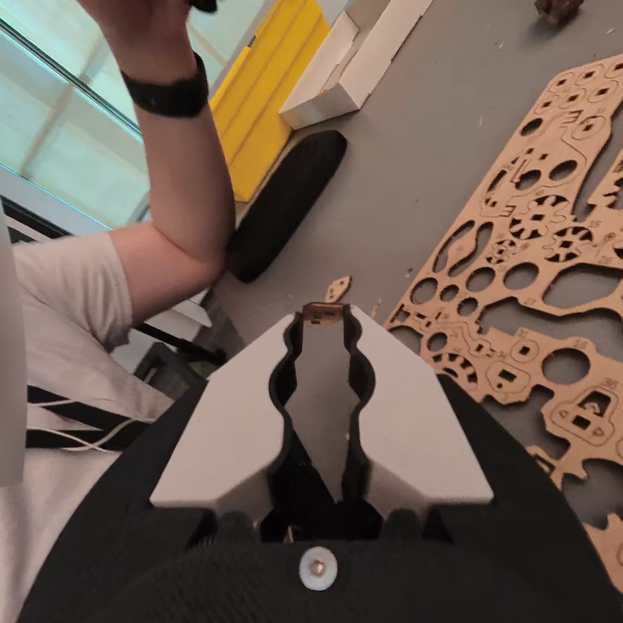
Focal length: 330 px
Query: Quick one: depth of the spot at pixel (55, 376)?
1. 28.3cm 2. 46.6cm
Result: 1.
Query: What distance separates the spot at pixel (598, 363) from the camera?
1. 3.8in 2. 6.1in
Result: 1.
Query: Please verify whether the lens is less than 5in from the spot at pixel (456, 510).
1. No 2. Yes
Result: 2.
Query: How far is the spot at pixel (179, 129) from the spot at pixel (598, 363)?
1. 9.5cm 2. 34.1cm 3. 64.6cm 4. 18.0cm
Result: 2.
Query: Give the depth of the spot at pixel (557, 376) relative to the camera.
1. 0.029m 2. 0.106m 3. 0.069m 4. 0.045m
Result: 2.
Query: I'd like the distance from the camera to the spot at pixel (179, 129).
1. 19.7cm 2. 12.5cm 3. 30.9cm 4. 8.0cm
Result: 3.
